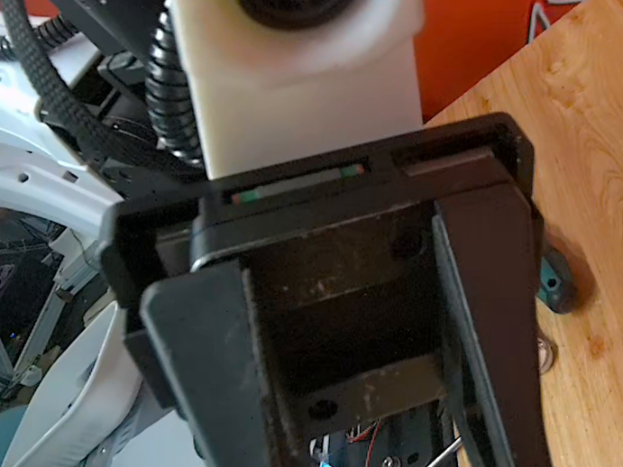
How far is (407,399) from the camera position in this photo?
0.534 feet

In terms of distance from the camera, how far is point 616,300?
1.204ft

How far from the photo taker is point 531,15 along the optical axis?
2.058ft

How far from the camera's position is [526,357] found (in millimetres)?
116

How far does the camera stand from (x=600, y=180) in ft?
1.404

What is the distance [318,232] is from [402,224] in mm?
19

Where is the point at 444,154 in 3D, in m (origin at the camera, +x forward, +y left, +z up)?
(0.150, -0.034, 0.019)

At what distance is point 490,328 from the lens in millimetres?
120

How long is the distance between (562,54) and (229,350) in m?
0.523

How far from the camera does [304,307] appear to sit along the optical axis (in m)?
0.147

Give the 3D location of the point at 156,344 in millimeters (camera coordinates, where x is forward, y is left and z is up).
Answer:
(131, 29, -20)

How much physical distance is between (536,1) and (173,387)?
62.0cm

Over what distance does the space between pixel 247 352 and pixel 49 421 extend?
0.938 metres

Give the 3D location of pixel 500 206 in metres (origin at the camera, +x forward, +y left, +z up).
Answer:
(0.134, -0.044, 0.006)

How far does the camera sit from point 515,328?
0.393 ft

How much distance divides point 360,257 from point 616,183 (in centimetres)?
34.8

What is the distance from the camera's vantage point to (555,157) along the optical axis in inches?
18.89
